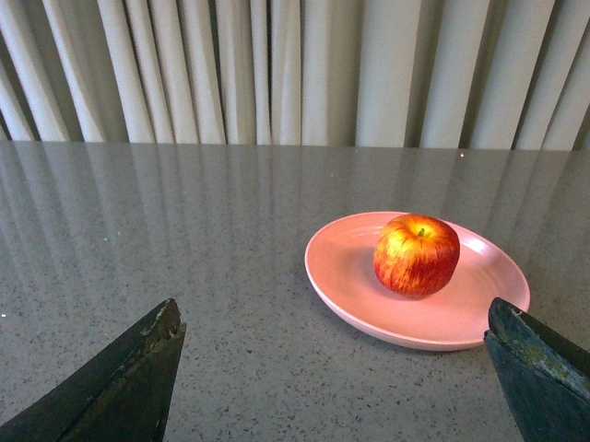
Give the depth of point (146, 71) relative to the camera. Use cm. A rough figure will do.
=> 65 centimetres
distance from camera to point (357, 131) (cm)? A rough figure will do.
=> 74 centimetres
Estimate how far from the lens the plate at (350, 276) is. Use cm. A rough figure will do.
=> 36 centimetres
Work out which of point (584, 296) and point (46, 243) is closer to the camera.
=> Point (584, 296)
What's the camera depth reading for point (300, 173) (cm)? A rough figure will do.
=> 61 centimetres
does point (205, 140) sit closer to the lens than point (98, 273) does
=> No
Based on this photo, what's the distance between point (584, 296) and point (98, 273) (cm)? A rough figure will do.
=> 47 centimetres
